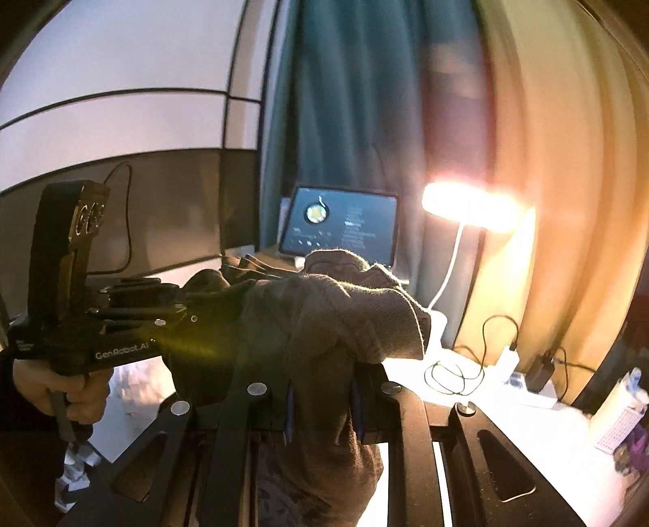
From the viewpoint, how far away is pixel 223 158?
47.0cm

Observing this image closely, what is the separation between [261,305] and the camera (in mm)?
108

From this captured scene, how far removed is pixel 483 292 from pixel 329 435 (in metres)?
0.442

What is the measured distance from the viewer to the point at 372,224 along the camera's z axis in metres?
0.489

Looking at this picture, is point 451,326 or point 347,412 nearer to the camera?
point 347,412

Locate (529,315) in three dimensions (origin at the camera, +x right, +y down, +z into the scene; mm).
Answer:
(372, 70, 332)

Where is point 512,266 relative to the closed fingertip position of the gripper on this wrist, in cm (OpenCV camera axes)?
(31.8, -5.2, 20.3)

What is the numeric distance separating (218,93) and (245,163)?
18.3 centimetres

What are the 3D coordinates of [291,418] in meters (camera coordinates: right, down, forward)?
(-0.009, 0.045, 0.070)

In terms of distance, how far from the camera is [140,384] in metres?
0.307

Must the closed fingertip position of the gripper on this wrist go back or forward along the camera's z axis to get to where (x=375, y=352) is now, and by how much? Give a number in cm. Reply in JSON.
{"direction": "back", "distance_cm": 4.5}

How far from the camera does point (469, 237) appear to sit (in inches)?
15.10

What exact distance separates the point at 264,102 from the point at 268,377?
0.592 m

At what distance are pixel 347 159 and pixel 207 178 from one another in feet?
1.040

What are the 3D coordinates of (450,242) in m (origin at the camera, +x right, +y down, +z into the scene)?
(0.235, -0.062, 0.412)

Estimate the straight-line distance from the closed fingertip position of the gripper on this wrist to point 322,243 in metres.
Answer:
0.385

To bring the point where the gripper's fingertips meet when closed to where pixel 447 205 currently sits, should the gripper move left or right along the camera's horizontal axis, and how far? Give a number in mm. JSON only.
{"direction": "right", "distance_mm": 188}

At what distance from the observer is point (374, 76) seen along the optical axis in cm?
39.1

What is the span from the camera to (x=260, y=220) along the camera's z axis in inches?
22.51

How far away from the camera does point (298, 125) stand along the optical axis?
544mm

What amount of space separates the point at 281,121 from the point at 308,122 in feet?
0.280

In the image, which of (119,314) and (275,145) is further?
(275,145)

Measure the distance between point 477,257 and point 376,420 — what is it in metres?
0.433

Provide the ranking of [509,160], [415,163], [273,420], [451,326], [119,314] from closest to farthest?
[273,420] < [119,314] < [509,160] < [415,163] < [451,326]

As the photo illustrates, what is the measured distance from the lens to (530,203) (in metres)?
0.265

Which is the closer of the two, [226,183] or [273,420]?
[273,420]

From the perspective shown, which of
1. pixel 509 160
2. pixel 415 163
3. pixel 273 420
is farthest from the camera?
pixel 415 163
